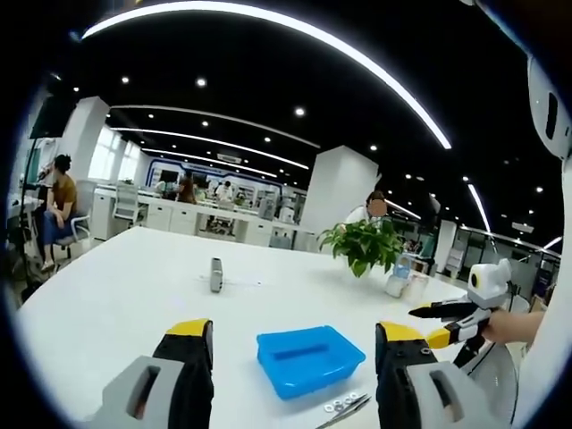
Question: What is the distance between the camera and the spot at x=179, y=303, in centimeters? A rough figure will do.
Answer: 36 centimetres

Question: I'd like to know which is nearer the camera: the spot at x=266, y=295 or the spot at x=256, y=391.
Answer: the spot at x=256, y=391

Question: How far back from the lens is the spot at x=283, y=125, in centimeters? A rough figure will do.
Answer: 320 centimetres

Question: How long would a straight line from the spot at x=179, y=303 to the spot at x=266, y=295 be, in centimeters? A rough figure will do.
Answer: 27 centimetres

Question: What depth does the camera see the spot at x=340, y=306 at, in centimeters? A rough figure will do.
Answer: 58 centimetres

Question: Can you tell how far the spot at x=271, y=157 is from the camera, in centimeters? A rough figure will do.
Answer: 498 centimetres

